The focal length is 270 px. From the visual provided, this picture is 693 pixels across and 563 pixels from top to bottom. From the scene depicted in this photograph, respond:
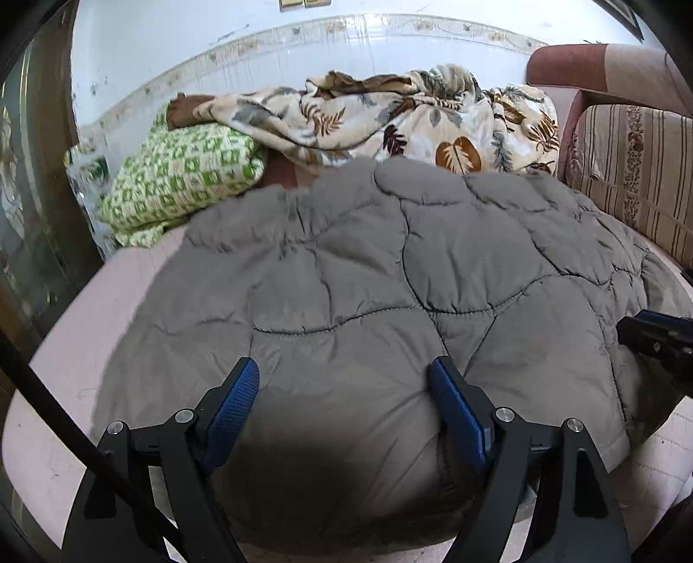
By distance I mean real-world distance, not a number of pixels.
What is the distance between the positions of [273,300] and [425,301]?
0.082m

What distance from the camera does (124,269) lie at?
467 mm

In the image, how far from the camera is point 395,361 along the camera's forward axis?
0.110 meters

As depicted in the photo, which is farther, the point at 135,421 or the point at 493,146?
the point at 493,146

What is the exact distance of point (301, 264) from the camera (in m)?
0.167

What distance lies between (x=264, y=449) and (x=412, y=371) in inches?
2.70

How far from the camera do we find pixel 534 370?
0.281ft

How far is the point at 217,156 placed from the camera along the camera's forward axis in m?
0.466

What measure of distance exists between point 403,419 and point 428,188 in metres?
0.170

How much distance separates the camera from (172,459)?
1.83 inches

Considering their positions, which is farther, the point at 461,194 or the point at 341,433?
the point at 461,194

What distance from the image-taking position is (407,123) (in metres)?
0.531

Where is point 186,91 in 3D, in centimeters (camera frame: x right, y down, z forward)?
(-56.3, -68.0, 63.8)

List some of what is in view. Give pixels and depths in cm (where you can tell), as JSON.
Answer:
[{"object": "pink bed", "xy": [108, 303]}, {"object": "grey quilted jacket", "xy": [390, 269], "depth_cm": 14.7}, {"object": "green checked pillow", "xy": [182, 182], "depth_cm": 48.5}, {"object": "crumpled leaf-print blanket", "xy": [390, 117], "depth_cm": 52.6}, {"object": "glass-fronted cabinet", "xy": [26, 217]}]

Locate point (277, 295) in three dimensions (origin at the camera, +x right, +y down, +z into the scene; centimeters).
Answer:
(-3.9, 0.8, 14.9)

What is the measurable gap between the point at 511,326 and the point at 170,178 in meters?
0.658

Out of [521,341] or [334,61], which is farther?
[334,61]

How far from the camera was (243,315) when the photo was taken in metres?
0.141
